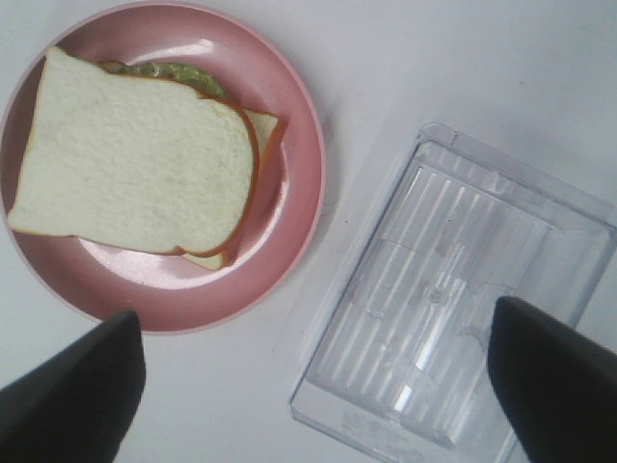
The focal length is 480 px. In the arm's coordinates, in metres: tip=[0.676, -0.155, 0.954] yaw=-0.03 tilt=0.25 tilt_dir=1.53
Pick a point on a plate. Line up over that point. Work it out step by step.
Plate: at (290, 242)
Where the gripper would land: (300, 230)
Error right in the image ~ -0.007 m
Error up in the image ~ -0.009 m
Image right, in the arm's axes = (cos(yaw), sin(yaw)) = (cos(-0.03), sin(-0.03)) = (1.000, -0.030)
Image up, in the arm's axes = (-sin(yaw), cos(yaw)) = (0.030, 1.000)
Move = error right * image right + error up * image up = -0.007 * (1.000, -0.030) + (-0.009) * (0.030, 1.000) = (-0.007, -0.009) m
Goal = tip + move = (0.676, -0.155) + (-0.007, -0.009) = (0.669, -0.164) m
Length of the move = sqrt((-0.007)**2 + (-0.009)**2) = 0.011 m
Lined up to begin with (within 0.02 m)? 0.011 < 0.02, so yes
